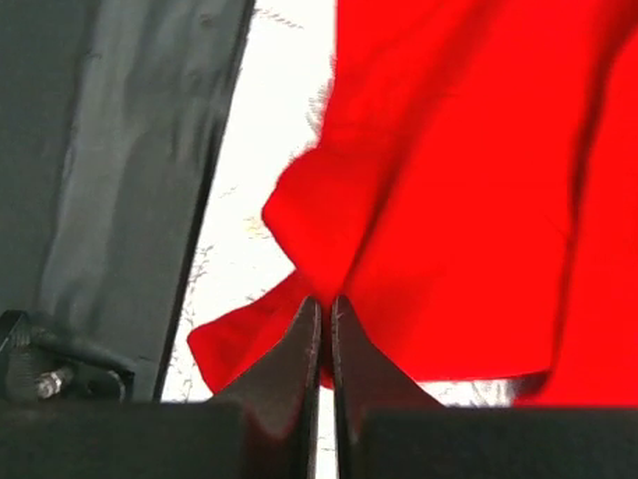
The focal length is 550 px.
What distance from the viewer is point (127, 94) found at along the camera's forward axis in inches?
9.48

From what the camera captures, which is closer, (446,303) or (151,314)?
(446,303)

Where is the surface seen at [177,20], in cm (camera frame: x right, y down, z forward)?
(-6.0, -9.3, 23.4)

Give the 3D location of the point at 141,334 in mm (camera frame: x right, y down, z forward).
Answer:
(-82, 44, 255)

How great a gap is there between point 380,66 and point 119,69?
11.4 cm

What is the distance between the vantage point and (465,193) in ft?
0.66

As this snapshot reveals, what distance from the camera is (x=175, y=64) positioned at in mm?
236

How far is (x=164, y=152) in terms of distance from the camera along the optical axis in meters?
0.24

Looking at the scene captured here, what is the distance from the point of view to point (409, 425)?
0.109 ft

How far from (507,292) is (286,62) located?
12.9 cm

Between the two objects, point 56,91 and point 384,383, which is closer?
point 384,383

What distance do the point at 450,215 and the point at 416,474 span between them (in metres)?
0.17

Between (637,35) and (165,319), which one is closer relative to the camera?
(637,35)

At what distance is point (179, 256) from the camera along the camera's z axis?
0.813 feet

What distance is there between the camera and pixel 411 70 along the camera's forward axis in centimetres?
20.8

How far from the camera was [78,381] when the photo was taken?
0.853 feet

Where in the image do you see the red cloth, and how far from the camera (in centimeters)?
(514, 105), 19.8 centimeters

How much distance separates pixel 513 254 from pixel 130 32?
0.602 ft
